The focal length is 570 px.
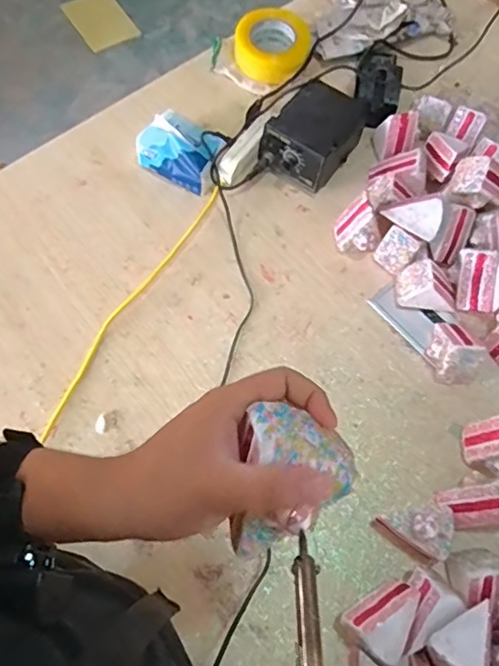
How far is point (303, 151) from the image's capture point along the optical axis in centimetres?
87.5

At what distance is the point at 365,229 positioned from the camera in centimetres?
83.3

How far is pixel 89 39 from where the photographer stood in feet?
6.350

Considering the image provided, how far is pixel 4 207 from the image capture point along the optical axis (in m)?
0.870

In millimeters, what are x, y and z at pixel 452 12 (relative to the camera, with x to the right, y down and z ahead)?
(371, -584, 1054)

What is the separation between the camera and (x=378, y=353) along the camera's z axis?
83.2cm

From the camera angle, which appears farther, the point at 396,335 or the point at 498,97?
the point at 498,97

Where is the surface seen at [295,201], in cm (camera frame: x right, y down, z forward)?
(7.3, -20.8, 91.1)

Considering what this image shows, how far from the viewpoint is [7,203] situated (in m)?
0.872

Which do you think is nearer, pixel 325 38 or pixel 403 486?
pixel 403 486

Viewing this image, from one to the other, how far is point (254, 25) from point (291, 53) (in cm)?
8.5

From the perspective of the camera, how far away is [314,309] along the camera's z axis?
33.73 inches

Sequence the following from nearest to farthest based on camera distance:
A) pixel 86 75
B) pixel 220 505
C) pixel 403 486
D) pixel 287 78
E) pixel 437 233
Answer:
pixel 220 505 < pixel 403 486 < pixel 437 233 < pixel 287 78 < pixel 86 75

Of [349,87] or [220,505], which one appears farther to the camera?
[349,87]

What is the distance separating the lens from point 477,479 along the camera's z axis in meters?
0.736

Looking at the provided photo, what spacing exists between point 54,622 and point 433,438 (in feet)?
1.958

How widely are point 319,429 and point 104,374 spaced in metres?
0.516

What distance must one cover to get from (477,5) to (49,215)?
0.868 metres

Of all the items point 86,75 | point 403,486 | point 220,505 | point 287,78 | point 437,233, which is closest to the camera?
point 220,505

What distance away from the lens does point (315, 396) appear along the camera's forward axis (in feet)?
1.159

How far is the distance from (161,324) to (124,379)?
0.318ft

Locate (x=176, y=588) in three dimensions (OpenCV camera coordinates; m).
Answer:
(-0.090, 0.316, 0.700)

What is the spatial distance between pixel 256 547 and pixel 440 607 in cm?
43.0
